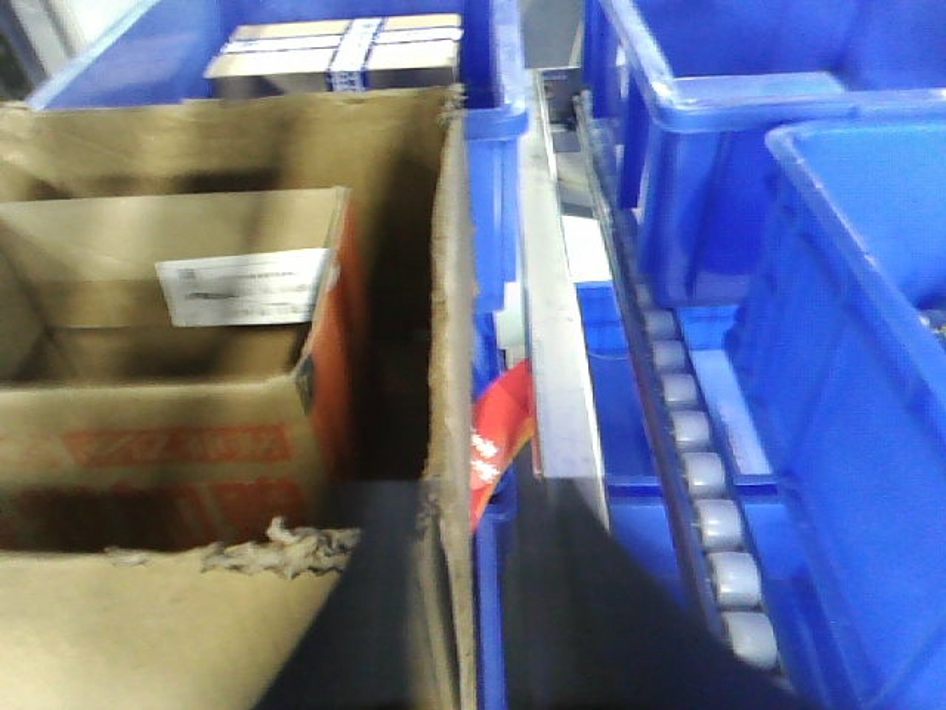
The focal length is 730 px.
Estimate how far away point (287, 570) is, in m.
0.171
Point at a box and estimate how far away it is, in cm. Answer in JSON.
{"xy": [408, 51], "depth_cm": 69.8}
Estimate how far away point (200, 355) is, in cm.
44.1
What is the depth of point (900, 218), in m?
0.487
